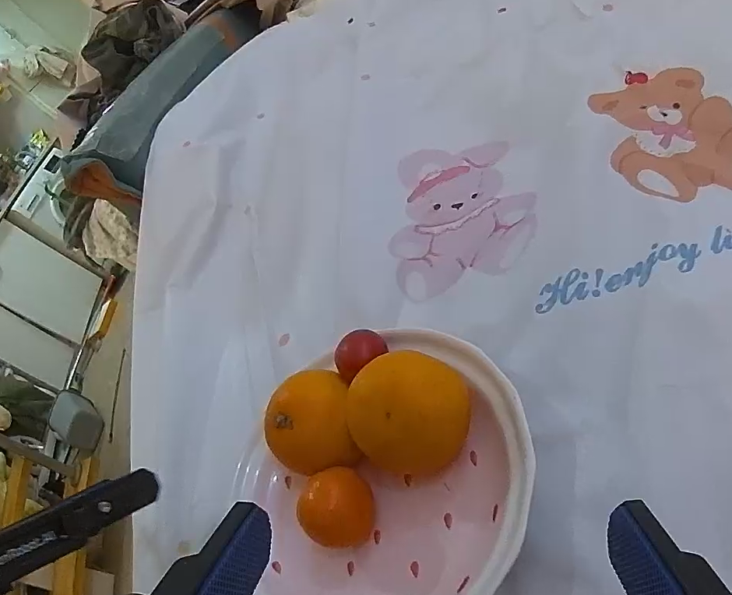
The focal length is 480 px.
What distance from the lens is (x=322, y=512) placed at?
0.747 feet

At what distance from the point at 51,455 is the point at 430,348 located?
226.8cm

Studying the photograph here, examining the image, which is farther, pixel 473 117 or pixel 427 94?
pixel 427 94

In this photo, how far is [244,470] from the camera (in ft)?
0.973

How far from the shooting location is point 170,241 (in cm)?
49.2

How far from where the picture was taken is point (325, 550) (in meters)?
0.251

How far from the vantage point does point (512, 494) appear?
0.193 m

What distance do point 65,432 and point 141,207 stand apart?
1.533 m

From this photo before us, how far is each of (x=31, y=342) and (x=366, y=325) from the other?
2449mm

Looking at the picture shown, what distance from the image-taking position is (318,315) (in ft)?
1.171

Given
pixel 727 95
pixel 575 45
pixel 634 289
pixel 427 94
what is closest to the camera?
pixel 634 289

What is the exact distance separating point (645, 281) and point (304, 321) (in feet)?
0.784

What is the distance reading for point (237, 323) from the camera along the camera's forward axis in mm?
406

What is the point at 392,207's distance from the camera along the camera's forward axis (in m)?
0.375

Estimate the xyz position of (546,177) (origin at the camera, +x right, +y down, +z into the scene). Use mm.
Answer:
(116, -83, 299)

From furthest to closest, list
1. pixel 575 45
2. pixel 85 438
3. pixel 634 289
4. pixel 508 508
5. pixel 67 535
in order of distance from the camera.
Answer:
pixel 85 438, pixel 575 45, pixel 634 289, pixel 508 508, pixel 67 535

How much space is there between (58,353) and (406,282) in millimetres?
2492

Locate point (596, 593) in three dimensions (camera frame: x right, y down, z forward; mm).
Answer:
(92, 119, 152)

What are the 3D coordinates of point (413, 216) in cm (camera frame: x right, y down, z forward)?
(3.4, -6.1, 35.6)

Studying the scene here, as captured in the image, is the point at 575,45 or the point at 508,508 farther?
the point at 575,45

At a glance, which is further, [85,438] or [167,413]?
[85,438]

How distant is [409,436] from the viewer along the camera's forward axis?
0.712 feet

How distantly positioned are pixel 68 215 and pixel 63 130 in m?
0.191
